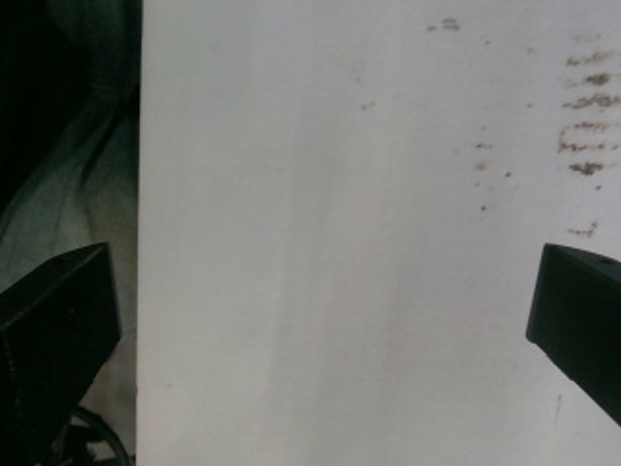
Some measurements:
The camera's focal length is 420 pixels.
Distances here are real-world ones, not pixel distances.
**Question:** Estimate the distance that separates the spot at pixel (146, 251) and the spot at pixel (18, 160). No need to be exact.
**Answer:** 0.15 m

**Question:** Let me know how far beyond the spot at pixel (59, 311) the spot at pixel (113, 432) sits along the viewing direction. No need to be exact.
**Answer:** 0.75 m

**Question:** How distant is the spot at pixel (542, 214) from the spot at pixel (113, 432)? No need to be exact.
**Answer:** 0.89 m

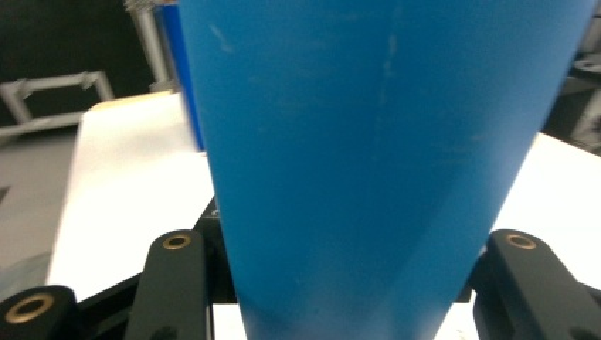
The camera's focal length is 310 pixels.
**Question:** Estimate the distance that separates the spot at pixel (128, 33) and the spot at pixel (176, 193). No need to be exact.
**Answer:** 1.39 m

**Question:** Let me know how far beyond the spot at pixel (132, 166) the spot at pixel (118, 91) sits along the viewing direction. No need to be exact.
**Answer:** 1.13 m

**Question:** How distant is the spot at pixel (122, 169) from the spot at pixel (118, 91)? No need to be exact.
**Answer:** 1.38 m

